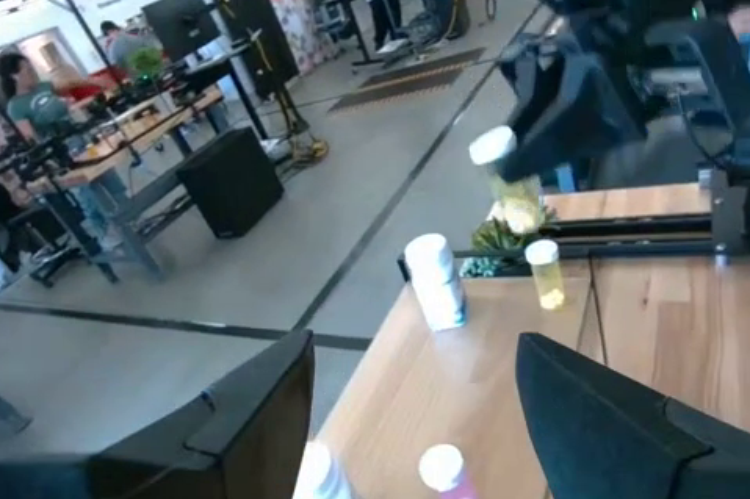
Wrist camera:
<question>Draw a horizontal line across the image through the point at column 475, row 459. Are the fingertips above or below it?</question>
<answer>The fingertips appear above the point at column 475, row 459 in the image.</answer>
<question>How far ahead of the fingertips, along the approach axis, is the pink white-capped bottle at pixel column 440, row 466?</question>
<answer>14.7 centimetres from the fingertips.</answer>
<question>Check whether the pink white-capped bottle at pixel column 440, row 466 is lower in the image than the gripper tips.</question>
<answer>Yes.</answer>
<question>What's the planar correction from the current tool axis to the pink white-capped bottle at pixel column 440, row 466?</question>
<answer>Move the gripper 2.6 centimetres right and 15.9 centimetres down.</answer>
